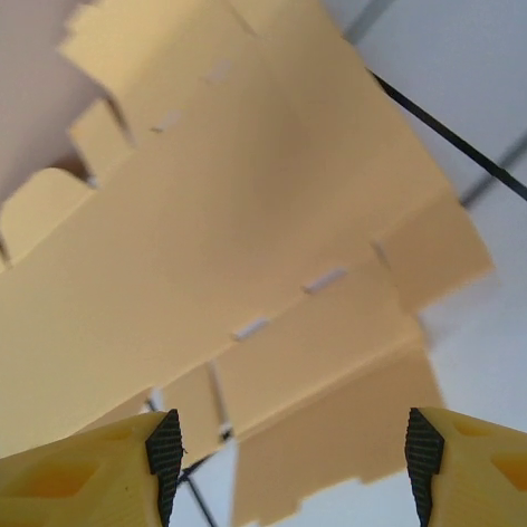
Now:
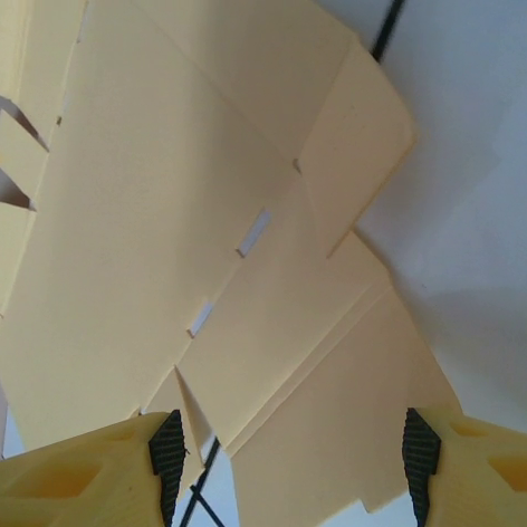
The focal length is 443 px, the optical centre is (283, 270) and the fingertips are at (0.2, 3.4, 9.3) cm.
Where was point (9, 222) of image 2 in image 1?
[63, 190]
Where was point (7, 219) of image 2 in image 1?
[62, 186]
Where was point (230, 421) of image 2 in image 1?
[248, 414]
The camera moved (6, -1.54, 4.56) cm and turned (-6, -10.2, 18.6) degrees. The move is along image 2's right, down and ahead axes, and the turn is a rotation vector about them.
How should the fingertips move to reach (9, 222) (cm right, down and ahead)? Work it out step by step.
In image 1: (63, 190)
Lens distortion: small
With the camera's turn undone = (63, 190) rotated by (6, 10.2, -18.6) degrees = (131, 208)
Parallax in x = 131 − 9 = 122 px
Pixels from centre = 131 − 283 = -152 px
Depth = (focal length × move right − pixels from centre × move ahead) / parallax = (443 × 6 − (-152) × 4.56) / 122 = (2658 − (-693.12)) / 122 = 3351.12 / 122 = 27.5 cm
Right of the camera ≈ -17.2 cm
Down from the camera ≈ -3.0 cm
Offset = (right, down, depth) − fingertips = (-17.2, -3.0, 27.5) − (0.2, 3.4, 9.3) = (-17.4, -6.4, 18.2) cm
Between the fingers? no
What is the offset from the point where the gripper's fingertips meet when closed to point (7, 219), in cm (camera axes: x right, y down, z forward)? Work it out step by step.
In image 1: (62, 186)
Lens distortion: small
With the camera's turn undone = (62, 186) rotated by (6, 10.2, -18.6) degrees = (128, 205)
Parallax in x = 128 − 7 = 121 px
Pixels from centre = 128 − 283 = -155 px
Depth = (focal length × move right − pixels from centre × move ahead) / parallax = (443 × 6 − (-155) × 4.56) / 121 = (2658 − (-706.8)) / 121 = 3364.8 / 121 = 27.8 cm
Right of the camera ≈ -17.5 cm
Down from the camera ≈ -3.3 cm
Offset = (right, down, depth) − fingertips = (-17.5, -3.3, 27.8) − (0.2, 3.4, 9.3) = (-17.7, -6.7, 18.5) cm
Between the fingers? no
